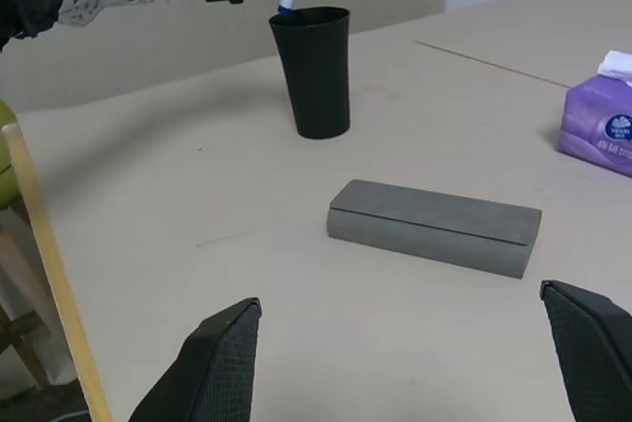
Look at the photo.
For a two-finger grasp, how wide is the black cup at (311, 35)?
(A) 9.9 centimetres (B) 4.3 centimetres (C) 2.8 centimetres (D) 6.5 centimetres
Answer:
D
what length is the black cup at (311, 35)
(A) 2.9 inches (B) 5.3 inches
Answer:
B
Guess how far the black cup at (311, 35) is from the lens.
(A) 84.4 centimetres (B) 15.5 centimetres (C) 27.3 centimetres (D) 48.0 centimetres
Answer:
D
